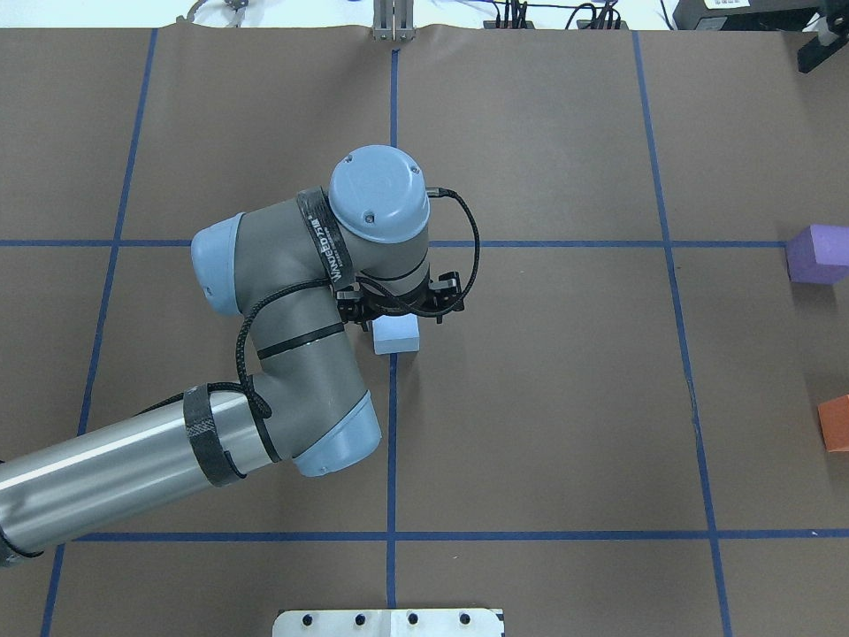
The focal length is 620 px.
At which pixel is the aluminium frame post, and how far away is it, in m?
(393, 19), 0.992 m
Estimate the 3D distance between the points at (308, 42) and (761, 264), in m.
0.787
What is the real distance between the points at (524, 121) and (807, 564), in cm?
71.9
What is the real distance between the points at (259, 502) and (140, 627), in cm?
18.7
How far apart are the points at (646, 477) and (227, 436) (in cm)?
55.2
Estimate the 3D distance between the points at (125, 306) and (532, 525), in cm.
61.8
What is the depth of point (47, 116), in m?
0.973
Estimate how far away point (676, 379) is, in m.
0.830
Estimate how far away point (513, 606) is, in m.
0.731
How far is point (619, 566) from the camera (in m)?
0.750
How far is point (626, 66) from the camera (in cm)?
102.3
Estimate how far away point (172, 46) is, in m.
1.013
